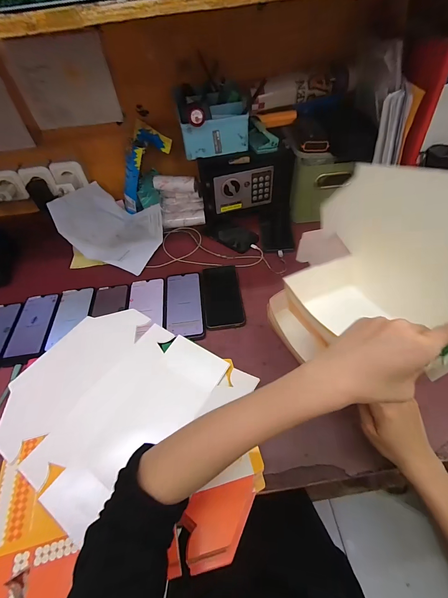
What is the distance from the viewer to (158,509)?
0.261m

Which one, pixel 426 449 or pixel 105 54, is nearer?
pixel 426 449

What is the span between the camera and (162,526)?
0.848ft

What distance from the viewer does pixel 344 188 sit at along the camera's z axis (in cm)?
36.5

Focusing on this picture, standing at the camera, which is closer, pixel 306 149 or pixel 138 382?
pixel 138 382

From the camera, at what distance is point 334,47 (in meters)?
0.614

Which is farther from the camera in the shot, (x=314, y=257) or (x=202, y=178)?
(x=202, y=178)

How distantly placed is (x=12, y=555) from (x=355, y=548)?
111.1cm

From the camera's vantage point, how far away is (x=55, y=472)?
369 millimetres

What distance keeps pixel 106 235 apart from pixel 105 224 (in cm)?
3.6

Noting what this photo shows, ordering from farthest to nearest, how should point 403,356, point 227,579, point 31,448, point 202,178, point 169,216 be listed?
point 169,216
point 202,178
point 227,579
point 31,448
point 403,356

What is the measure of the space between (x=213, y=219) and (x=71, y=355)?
475 mm

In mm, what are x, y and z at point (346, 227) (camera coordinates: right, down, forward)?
(177, -104, 392)

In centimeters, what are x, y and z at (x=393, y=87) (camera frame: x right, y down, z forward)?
(29.6, -36.8, 47.2)

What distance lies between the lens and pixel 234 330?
525 millimetres

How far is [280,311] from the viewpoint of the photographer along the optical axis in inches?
17.76

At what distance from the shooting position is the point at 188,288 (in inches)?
23.39

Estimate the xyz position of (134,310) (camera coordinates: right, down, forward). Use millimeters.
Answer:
(-177, 23, 534)

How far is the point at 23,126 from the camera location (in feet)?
2.160

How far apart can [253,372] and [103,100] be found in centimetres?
69.7

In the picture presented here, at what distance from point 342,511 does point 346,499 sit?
4.4 centimetres

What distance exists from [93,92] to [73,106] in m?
0.056

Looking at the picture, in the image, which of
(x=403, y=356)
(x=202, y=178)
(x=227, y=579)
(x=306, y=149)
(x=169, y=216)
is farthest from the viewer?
(x=169, y=216)
